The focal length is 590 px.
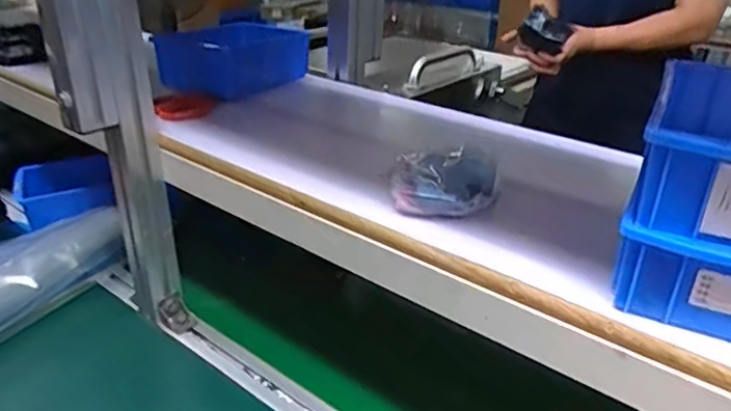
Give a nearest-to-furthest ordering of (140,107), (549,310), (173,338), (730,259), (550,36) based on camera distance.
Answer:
(730,259) → (549,310) → (140,107) → (173,338) → (550,36)

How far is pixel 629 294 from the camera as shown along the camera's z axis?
36.8cm

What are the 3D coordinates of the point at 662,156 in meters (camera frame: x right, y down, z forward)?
(0.164, -0.027, 0.326)

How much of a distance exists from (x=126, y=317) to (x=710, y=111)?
0.64 meters

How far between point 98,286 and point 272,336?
235 mm

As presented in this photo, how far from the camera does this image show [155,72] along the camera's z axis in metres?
0.76

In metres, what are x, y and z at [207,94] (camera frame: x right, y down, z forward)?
(-0.194, -0.135, 0.723)

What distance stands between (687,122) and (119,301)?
64.4 cm

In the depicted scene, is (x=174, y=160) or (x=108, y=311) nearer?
(x=174, y=160)

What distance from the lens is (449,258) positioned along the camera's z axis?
16.77 inches

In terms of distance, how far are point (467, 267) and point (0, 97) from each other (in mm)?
740

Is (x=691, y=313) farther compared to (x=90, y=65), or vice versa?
(x=90, y=65)

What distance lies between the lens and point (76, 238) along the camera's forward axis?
28.43 inches

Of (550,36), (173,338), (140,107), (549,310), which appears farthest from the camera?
(550,36)

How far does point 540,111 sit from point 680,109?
42.79 inches

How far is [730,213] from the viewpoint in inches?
12.63

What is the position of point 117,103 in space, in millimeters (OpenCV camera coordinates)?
(-237, -98, 565)

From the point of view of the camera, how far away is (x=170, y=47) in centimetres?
77.4

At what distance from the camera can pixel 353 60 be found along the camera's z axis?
2.762 feet

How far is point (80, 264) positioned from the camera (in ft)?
2.43

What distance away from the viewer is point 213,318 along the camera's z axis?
71.4 cm

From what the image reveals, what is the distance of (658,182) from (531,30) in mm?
932

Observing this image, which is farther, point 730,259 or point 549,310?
point 549,310
